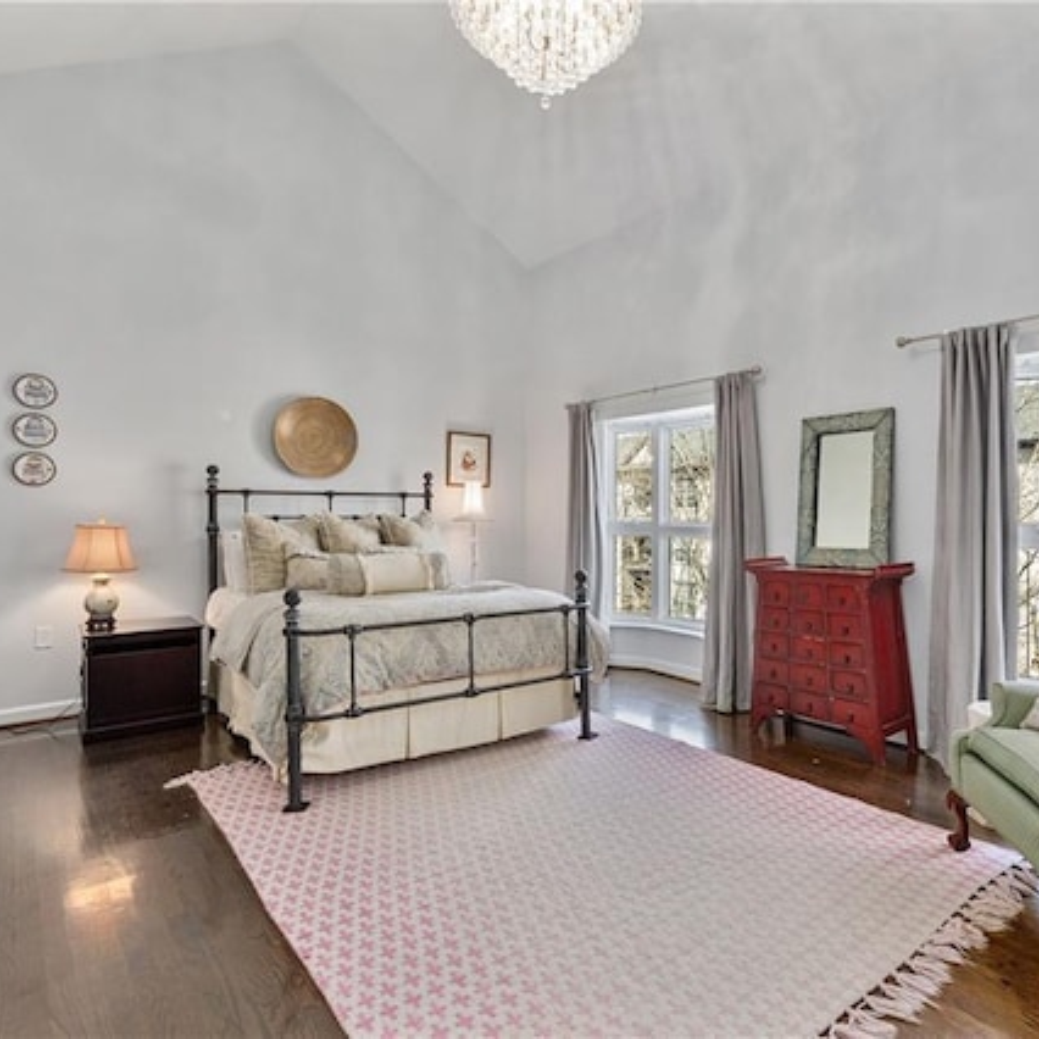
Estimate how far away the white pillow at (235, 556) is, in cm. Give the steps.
Opposite edges: (229, 528), (236, 591)
True size ≈ 39.3 cm
Size in the image = √((236 - 229)² + (591 - 528)²) = 63 px
Focal length ≈ 730 px
Distance = focal length × true size / size in the image = 730 × 39.3 / 63 = 455.4 cm
